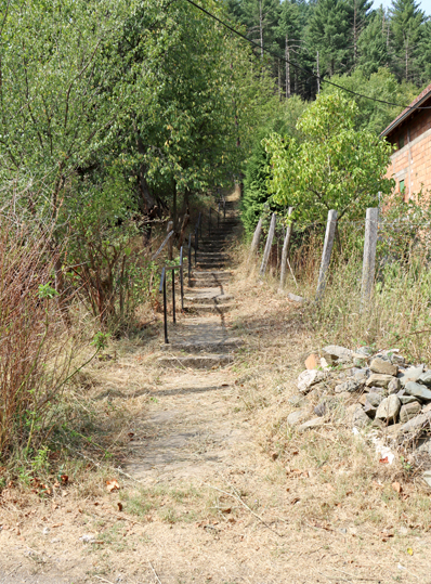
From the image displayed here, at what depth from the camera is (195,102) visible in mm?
15744

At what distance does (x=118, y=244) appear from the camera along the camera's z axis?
8.25m

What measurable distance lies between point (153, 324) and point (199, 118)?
8.77m

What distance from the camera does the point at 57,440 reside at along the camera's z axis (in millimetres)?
4468

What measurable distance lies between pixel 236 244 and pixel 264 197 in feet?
12.3

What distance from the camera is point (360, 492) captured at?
3.77 meters

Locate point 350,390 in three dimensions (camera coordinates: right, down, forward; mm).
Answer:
(1180, 864, 4799)

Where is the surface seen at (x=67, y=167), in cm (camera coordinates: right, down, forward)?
(-198, -167, 736)

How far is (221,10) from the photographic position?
1924 cm

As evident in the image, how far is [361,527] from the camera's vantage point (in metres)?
3.47

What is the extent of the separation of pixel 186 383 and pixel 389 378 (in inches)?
107

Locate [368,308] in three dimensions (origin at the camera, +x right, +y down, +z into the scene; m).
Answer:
(1.70, 0.18, 6.10)

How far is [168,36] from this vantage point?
1363 cm

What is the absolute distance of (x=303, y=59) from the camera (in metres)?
50.9

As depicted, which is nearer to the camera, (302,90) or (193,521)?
(193,521)

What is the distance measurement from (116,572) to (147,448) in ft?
5.73

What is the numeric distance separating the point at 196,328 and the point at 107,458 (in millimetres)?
4634

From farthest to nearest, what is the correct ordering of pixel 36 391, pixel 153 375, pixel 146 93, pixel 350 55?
pixel 350 55, pixel 146 93, pixel 153 375, pixel 36 391

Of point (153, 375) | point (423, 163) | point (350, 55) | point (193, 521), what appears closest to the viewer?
point (193, 521)

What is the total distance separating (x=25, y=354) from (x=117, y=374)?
8.32 feet

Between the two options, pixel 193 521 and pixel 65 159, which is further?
pixel 65 159

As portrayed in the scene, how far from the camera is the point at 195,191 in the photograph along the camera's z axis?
63.2ft

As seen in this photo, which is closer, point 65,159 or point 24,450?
point 24,450
